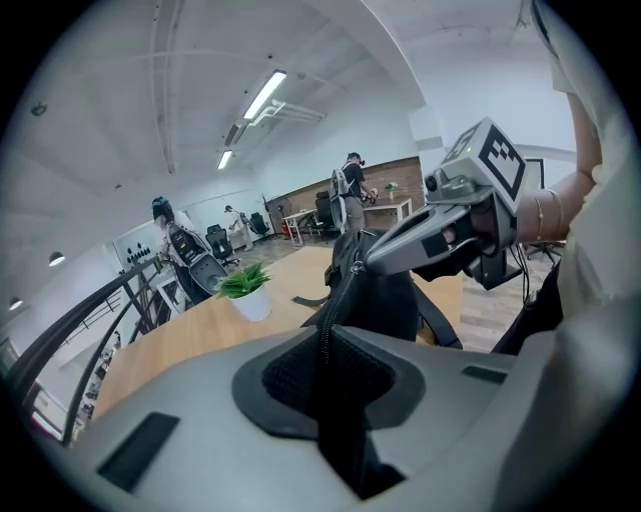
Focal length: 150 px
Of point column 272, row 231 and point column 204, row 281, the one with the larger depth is point column 272, row 231.
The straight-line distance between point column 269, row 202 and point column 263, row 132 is 7 ft.
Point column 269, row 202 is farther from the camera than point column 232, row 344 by 15 ft.
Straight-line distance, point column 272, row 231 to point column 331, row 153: 12 ft.
